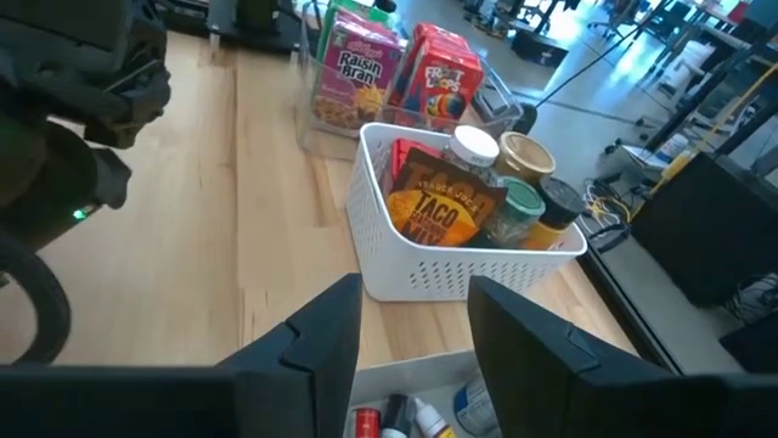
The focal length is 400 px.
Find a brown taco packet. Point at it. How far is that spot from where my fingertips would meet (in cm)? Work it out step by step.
Where the fingertips would meet: pixel (424, 288), depth ≈ 10.9 cm
Brown taco packet: pixel (441, 201), depth ≈ 30.7 cm
Forward = object depth − fingertip depth = 30.7 − 10.9 = 19.8 cm
Right of the fingertips ≈ 3.3 cm
Down from the fingertips ≈ -3.4 cm
Distance = √(forward² + right² + down²) = √(19.8² + 3.3² + (-3.4)²) = 20.4 cm
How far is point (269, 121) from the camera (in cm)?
45.3
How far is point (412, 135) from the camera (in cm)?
37.3
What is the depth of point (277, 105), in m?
0.481
